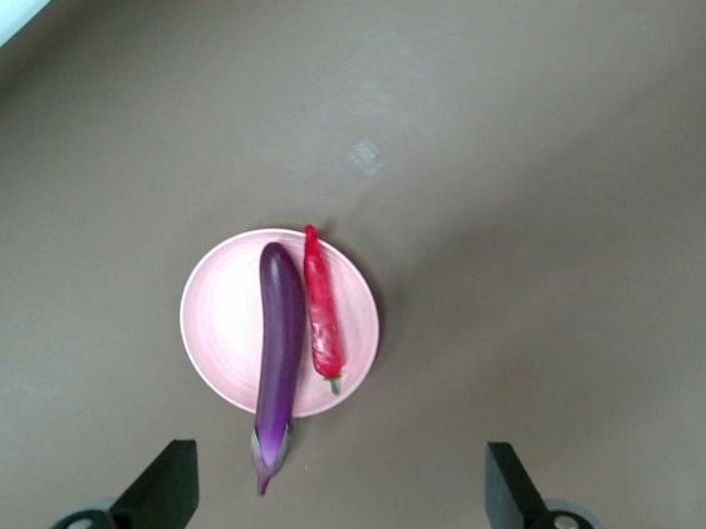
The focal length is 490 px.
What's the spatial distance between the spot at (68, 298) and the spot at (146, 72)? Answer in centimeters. 24.9 cm
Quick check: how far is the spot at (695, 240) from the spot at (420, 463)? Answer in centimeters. 36.0 cm
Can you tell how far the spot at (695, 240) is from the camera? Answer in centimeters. 45.0 cm
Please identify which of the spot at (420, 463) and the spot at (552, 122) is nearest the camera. the spot at (552, 122)
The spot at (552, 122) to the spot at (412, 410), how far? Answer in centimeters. 32.0 cm
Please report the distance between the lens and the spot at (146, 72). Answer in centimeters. 46.7 cm
